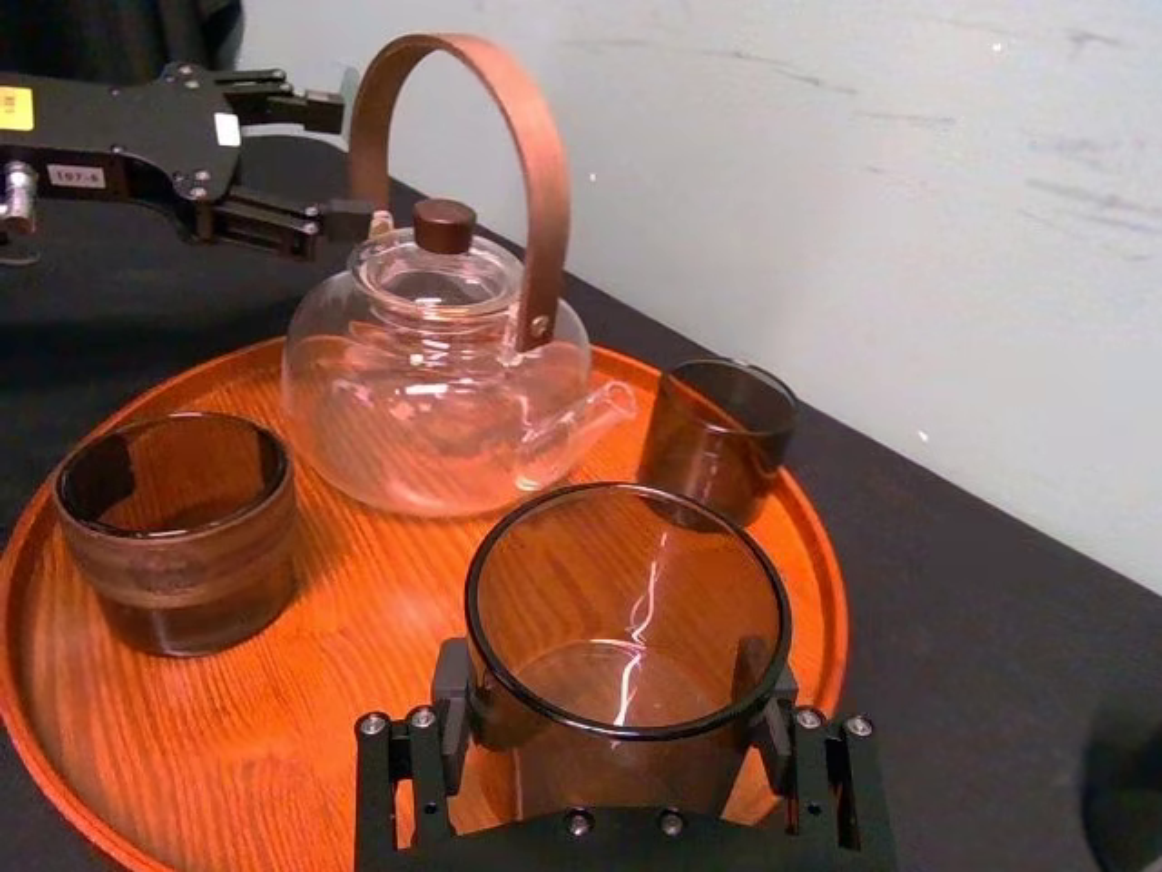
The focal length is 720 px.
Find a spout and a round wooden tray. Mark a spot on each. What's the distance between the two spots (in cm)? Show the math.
Spout: pixel (551, 449), depth ~ 30.0 cm
Round wooden tray: pixel (207, 763), depth ~ 21.7 cm
Difference across the image ~ 13.9 cm
Depth difference = 30.0 - 21.7 = 8.3 cm
Total distance = sqrt(difference across the image**2 + depth difference**2) = sqrt(13.9**2 + 8.3**2) = 16.2 cm
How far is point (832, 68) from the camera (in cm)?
39.6
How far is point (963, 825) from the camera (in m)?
0.241
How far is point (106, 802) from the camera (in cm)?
20.3
